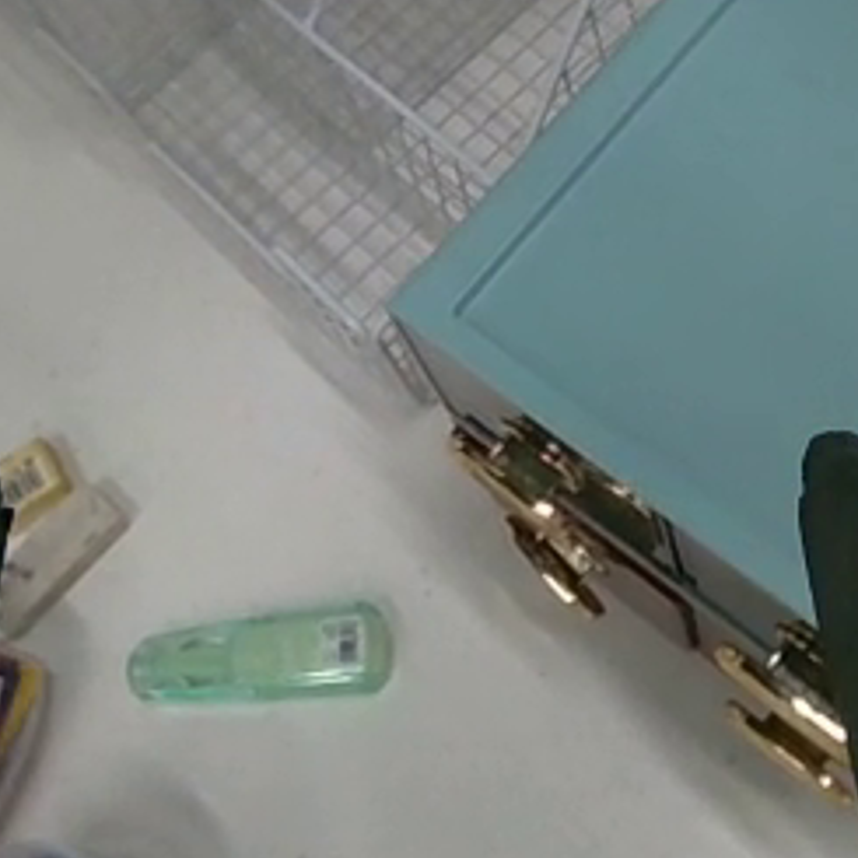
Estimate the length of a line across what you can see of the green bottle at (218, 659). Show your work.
Actual size: about 8.6 cm
Edge pixels: (127, 667), (388, 645)
Apparent size = sqrt((388 - 127)^2 + (667 - 645)^2) = 262 px
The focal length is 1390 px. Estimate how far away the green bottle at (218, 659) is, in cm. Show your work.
Depth = focal length * actual size / apparent size = 1390 * 8.6 / 262 = 45.6 cm
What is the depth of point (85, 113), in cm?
56.2
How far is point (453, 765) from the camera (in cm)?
41.6
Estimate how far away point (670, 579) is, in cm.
35.0
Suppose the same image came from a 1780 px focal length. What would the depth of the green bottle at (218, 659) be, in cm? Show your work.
Depth = focal length * actual size / apparent size = 1780 * 8.6 / 262 = 58.4 cm
